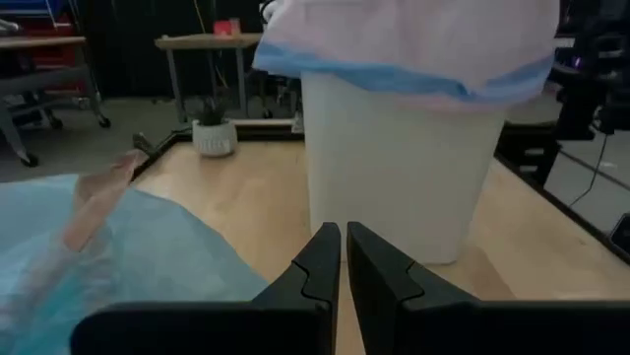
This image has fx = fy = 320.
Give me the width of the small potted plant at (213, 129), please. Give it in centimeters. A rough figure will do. 9 cm
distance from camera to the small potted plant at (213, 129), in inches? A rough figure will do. 26 in
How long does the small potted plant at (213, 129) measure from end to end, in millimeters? 121 mm
